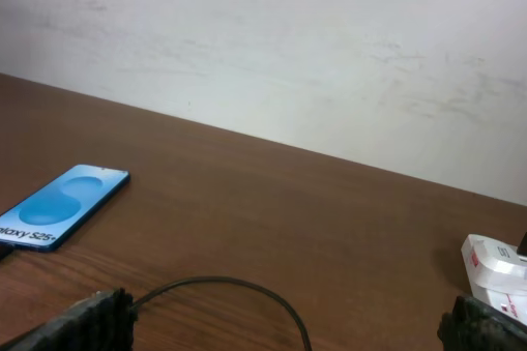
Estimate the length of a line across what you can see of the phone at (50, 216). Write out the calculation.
Real size ≈ 15.3 cm
Edges: (8, 245), (119, 171)
Size in pixels = √((119 - 8)² + (245 - 171)²) = 133 px
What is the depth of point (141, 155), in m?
0.515
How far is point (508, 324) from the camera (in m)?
0.072
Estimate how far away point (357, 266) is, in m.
0.377
